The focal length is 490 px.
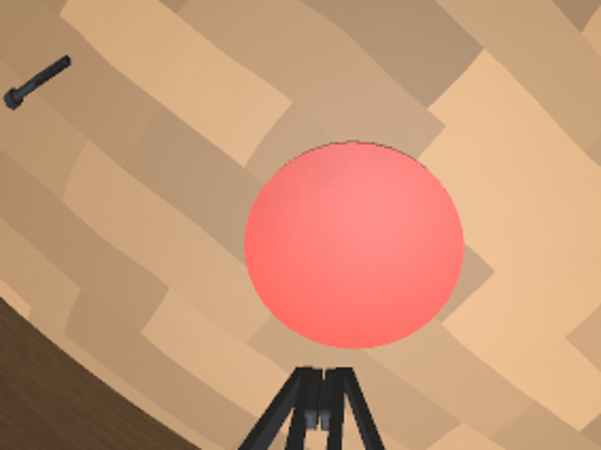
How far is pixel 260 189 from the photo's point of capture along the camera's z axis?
21.9 centimetres

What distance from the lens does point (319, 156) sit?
0.207m

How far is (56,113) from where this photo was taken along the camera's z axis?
0.221 metres

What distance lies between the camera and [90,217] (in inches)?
9.24

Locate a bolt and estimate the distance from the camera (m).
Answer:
[35,83], 0.210 m

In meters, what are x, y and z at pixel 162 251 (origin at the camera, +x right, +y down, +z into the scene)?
(-0.068, 0.012, 0.235)

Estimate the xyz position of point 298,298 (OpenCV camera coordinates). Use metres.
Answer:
(-0.001, 0.034, 0.229)

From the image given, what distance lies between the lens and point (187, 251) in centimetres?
23.3

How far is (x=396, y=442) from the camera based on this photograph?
0.833ft

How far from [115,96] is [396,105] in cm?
12.8

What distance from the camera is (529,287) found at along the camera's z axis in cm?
21.6

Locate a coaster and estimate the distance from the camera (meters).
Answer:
[353, 245], 0.217 meters

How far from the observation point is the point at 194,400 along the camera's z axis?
26.1 cm
